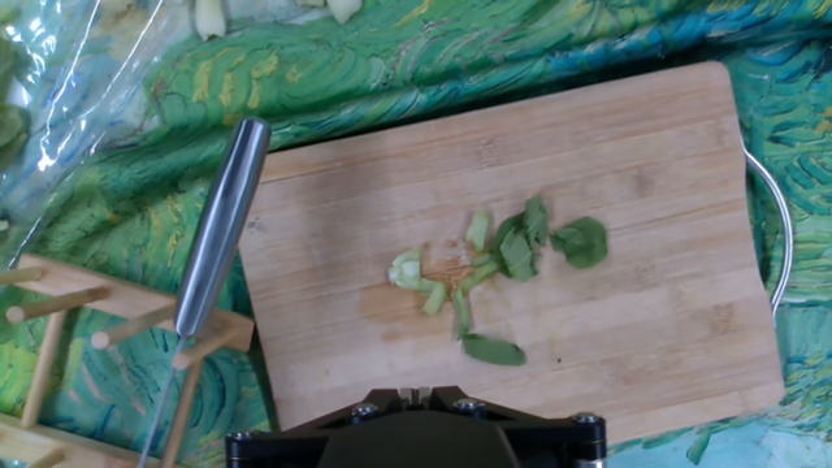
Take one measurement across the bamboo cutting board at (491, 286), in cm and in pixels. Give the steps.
True span ≈ 33.3 cm
Opposite edges: (260, 335), (752, 233)
Apparent span = √((752 − 260)² + (335 − 233)²) = 502 px
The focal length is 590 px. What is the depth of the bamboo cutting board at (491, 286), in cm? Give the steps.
Distance = focal length × true span ÷ apparent span = 590 × 33.3 ÷ 502 = 39.1 cm
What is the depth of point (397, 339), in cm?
39.1
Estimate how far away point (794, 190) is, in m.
0.405
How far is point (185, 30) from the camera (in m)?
0.391
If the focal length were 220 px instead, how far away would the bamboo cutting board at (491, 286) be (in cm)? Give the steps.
Distance = focal length × true span ÷ apparent span = 220 × 33.3 ÷ 502 = 14.6 cm
